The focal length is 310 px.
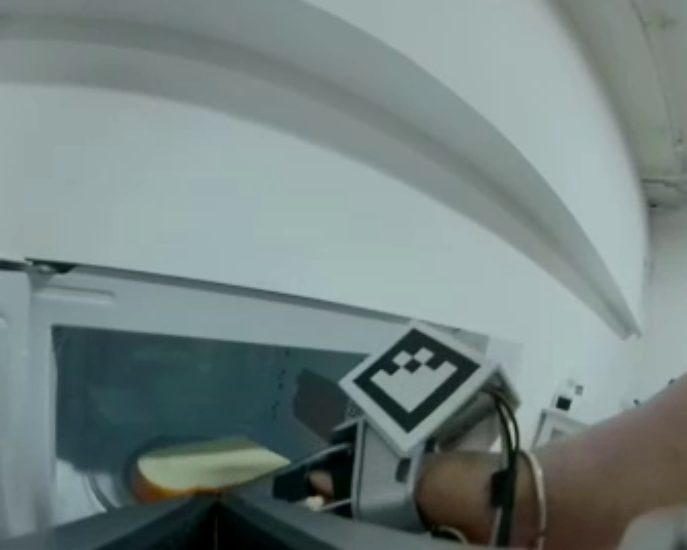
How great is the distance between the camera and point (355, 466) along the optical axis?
14.7 cm

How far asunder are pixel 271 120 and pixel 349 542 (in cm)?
62.9

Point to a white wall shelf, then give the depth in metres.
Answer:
[281, 64], 0.584 metres

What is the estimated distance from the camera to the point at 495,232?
40.74 inches

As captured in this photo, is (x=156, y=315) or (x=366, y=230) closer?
(x=156, y=315)

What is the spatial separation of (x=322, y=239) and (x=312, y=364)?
29.2 cm

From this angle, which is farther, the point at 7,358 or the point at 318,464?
the point at 318,464

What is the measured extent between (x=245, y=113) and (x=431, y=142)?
0.506 meters

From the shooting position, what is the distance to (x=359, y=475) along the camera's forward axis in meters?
0.142

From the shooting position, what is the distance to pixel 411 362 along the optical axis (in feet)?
0.591

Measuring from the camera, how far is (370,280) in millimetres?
697

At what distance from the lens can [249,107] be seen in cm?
53.8

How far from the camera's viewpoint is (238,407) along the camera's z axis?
1.359 ft

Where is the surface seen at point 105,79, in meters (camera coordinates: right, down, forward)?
(-0.346, -0.351, 0.383)

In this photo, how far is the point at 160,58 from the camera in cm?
44.1

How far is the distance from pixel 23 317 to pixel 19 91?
1.702 feet

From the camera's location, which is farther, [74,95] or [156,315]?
[74,95]

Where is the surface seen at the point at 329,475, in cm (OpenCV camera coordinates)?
(-0.1, 11.9, 16.6)
